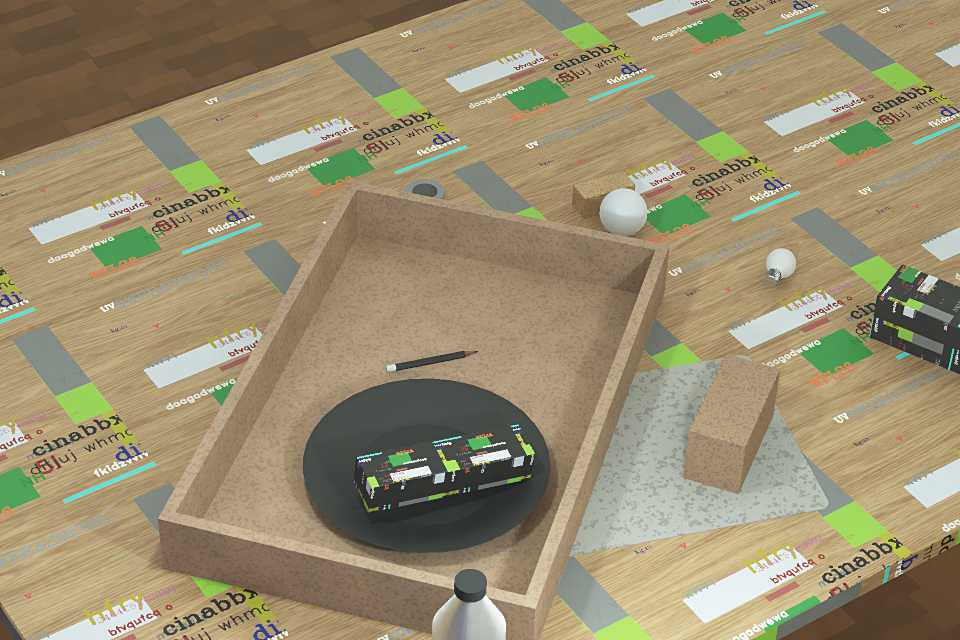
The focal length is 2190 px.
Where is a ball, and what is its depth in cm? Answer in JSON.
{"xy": [623, 212], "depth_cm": 268.9}
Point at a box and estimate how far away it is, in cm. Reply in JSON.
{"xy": [731, 423], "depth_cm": 236.9}
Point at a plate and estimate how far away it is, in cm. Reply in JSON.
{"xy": [411, 425], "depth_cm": 245.3}
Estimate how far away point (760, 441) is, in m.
2.44
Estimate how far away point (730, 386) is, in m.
2.41
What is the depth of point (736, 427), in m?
2.37
